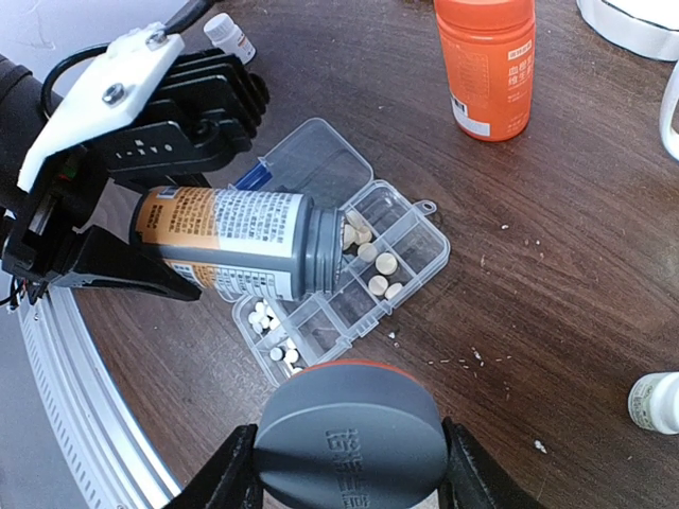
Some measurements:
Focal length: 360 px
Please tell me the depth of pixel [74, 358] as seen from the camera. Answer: 28.7 centimetres
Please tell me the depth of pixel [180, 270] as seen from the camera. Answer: 15.7 centimetres
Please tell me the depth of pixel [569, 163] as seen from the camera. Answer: 19.3 centimetres
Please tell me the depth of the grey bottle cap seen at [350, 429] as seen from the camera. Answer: 7.3 centimetres
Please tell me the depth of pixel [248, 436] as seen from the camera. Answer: 8.5 centimetres
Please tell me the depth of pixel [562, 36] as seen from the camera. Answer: 22.5 centimetres
